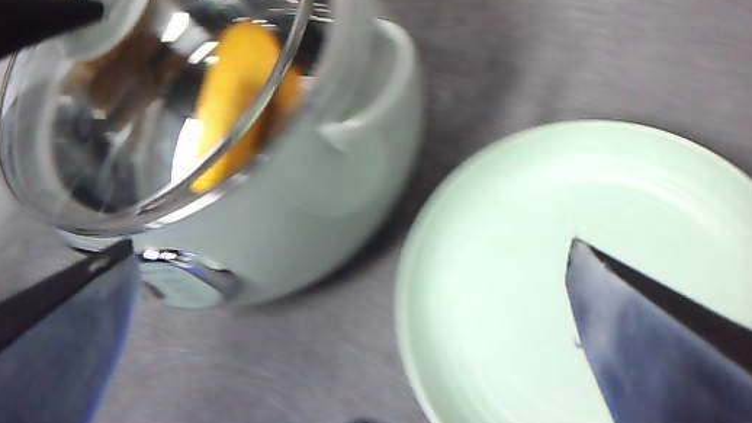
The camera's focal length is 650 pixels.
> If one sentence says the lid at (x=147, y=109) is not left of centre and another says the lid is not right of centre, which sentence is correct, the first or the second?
The second
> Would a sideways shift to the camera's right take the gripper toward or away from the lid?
Away from
